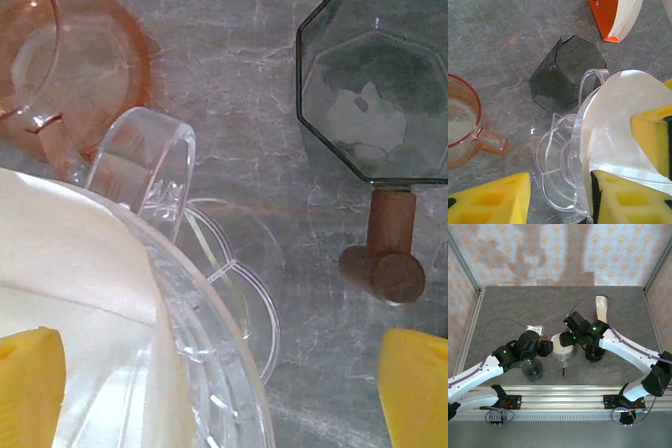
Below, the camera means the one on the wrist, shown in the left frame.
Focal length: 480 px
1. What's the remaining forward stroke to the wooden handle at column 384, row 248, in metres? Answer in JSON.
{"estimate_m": 0.079}
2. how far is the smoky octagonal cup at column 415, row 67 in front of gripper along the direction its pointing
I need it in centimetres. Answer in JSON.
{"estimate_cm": 18.6}
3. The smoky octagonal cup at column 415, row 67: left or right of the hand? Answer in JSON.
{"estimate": "right"}
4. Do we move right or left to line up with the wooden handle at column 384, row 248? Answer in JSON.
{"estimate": "right"}
